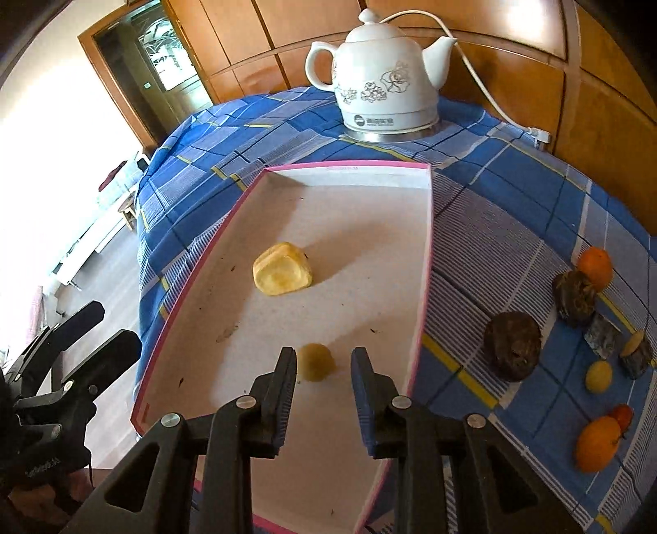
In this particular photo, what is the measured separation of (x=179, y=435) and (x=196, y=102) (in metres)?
4.516

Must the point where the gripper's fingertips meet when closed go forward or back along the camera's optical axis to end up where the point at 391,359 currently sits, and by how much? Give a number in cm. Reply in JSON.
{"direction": "forward", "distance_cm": 2.2}

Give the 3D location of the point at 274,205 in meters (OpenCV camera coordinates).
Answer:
(-0.055, -0.092, 0.270)

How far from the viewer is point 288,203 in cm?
26.4

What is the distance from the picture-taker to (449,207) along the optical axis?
0.208 metres

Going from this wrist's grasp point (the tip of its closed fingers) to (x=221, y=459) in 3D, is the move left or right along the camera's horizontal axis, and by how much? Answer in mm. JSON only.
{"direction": "left", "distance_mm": 27}

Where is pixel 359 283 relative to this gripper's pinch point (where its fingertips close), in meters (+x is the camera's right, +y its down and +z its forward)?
(0.026, -0.039, 0.058)

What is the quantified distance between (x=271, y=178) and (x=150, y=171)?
1.877 ft

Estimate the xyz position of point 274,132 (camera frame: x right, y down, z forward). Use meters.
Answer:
(-0.084, -0.269, 0.375)

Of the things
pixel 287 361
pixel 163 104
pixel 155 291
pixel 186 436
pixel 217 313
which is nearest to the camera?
pixel 186 436

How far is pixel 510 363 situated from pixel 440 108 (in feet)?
1.416

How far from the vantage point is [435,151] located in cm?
25.9

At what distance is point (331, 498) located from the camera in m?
0.113

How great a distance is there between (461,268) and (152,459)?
0.697ft

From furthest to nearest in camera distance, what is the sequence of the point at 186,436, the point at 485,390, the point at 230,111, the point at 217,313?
the point at 230,111 → the point at 217,313 → the point at 485,390 → the point at 186,436

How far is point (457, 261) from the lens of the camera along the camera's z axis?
0.586ft

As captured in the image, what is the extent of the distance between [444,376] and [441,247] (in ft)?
0.338

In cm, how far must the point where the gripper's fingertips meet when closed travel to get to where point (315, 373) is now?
2.7

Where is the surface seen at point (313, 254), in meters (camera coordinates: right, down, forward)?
(-0.009, -0.028, 0.215)

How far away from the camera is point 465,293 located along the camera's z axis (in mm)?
164

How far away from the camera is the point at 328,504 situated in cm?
11.1

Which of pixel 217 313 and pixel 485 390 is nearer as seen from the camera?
pixel 485 390

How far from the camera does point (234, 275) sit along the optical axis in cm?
22.7

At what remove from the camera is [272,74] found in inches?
24.12

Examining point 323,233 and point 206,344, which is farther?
point 323,233

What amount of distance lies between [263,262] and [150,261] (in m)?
0.186

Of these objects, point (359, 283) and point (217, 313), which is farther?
point (217, 313)
